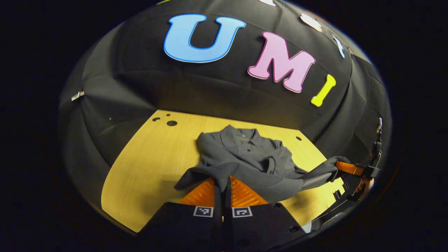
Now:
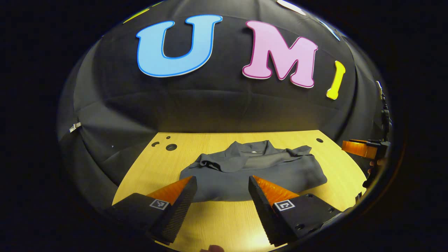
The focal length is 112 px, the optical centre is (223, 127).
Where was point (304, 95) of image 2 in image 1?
[292, 98]
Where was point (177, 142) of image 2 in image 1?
[177, 120]
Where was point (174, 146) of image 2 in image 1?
[174, 122]
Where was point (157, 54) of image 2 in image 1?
[183, 41]
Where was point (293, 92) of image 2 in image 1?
[283, 93]
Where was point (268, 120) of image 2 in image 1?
[258, 113]
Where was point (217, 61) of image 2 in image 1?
[230, 58]
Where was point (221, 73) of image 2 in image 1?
[231, 68]
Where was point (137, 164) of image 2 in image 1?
[138, 135]
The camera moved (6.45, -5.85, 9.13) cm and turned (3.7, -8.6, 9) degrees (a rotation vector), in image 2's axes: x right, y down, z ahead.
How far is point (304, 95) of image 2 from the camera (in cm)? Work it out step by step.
Same point in image 1: (292, 98)
Lens distortion: too large to triangulate
Depth by eye ≈ 42.2 cm
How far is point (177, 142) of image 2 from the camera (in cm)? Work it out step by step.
Same point in image 1: (177, 120)
Lens distortion: small
Corrected for the turn = (177, 120) rotated by (-3.7, 8.6, -9) degrees = (196, 133)
Parallax in x = 196 - 177 = 19 px
Pixels from centre = 196 - 223 = -27 px
Depth = (focal length * move right - pixels from centre * move ahead) / parallax = (112 * 6.45 - (-27) * 9.13) / 19 = (722.4 - (-246.51)) / 19 = 968.91 / 19 = 51.0 cm
